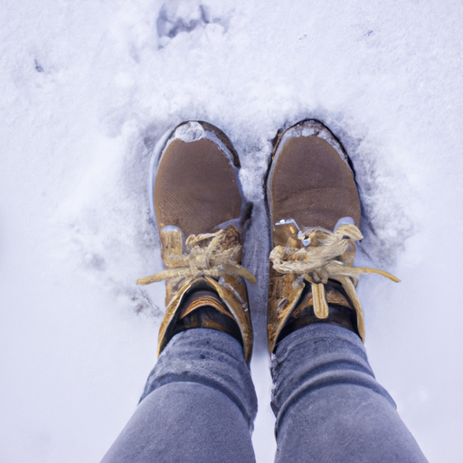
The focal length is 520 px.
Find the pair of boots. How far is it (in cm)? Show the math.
Pixel: (295, 234)
Edge pixels: (152, 194), (396, 279)
Size in the image = √((396 - 152)² + (279 - 194)²) = 258 px
Physical size ≈ 28.0 cm
Depth = focal length · physical size / size in the image = 520 · 28.0 / 258 = 56.4 cm
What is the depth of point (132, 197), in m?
0.595
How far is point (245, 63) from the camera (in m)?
0.563
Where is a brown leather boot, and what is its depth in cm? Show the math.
Pixel: (201, 235)
Edge pixels: (192, 121), (246, 360)
Size in the image = √((246 - 192)² + (360 - 121)²) = 245 px
Physical size ≈ 27.0 cm
Depth = focal length · physical size / size in the image = 520 · 27.0 / 245 = 57.3 cm
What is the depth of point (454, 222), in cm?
56.6
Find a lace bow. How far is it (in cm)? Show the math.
Pixel: (326, 266)
Edge pixels: (278, 245), (398, 281)
Size in the image = √((398 - 278)² + (281 - 245)²) = 125 px
Physical size ≈ 12.1 cm
Depth = focal length · physical size / size in the image = 520 · 12.1 / 125 = 50.3 cm
